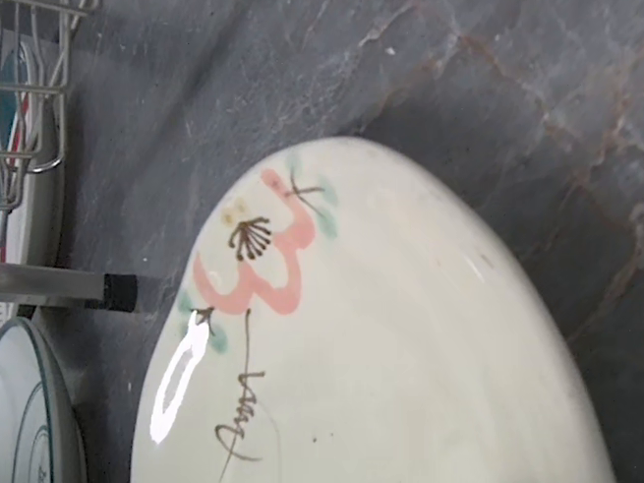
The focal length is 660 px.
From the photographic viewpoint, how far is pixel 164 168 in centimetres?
31.2

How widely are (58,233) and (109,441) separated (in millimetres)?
167

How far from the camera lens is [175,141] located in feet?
0.994

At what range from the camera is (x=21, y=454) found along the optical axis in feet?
1.507

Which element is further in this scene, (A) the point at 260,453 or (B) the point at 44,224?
(B) the point at 44,224

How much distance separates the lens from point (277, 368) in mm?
183

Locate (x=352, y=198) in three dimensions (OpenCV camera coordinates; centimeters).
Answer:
(0.7, -0.8, 14.1)

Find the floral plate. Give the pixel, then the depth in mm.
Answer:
(388, 440), 138 mm

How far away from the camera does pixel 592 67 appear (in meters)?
0.109

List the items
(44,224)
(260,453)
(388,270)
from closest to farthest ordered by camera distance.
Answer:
(388,270), (260,453), (44,224)

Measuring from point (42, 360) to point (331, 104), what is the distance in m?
0.231

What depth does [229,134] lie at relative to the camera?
254 millimetres

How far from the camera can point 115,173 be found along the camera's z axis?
38.1 centimetres

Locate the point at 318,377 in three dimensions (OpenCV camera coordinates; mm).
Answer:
(0, 31, 165)

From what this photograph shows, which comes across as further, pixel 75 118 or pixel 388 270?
pixel 75 118

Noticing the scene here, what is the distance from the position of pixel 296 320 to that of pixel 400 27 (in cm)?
7.2

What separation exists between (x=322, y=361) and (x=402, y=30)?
0.252 ft

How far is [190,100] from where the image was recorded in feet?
0.960
